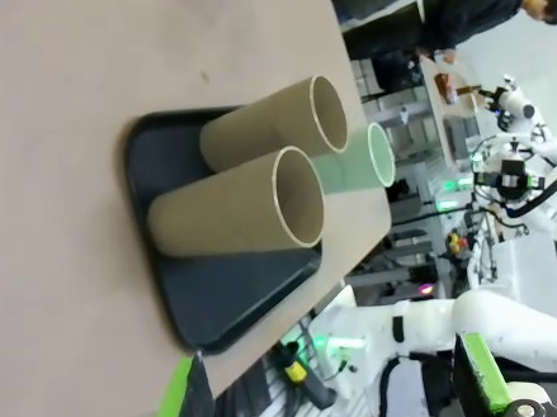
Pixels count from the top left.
I'm trying to figure out if the surface at <511, 410> or the beige cups located at <237, 207> is closer to the camera. Which? Reply in plain English.
Should be the surface at <511, 410>.
I'm trying to figure out if the surface at <41, 385> or the surface at <104, 134> is closer to the camera. Which? Reply in plain English.
Should be the surface at <41, 385>.
I'm trying to figure out if the surface at <17, 174> or the surface at <151, 263> is closer to the camera. Which? Reply in plain English.
Should be the surface at <17, 174>.
I'm trying to figure out if the surface at <534, 37> or the surface at <164, 150> is closer to the camera. Which? Reply in plain English.
Should be the surface at <164, 150>.
What's the distance between the beige cups located at <237, 207> and the surface at <534, 37>? Reply in plain English.
It comes to 478.9cm.
Measure the straight-line distance from the surface at <17, 174> to the surface at <511, 410>. Reply in plain English.
Around 35.7cm.
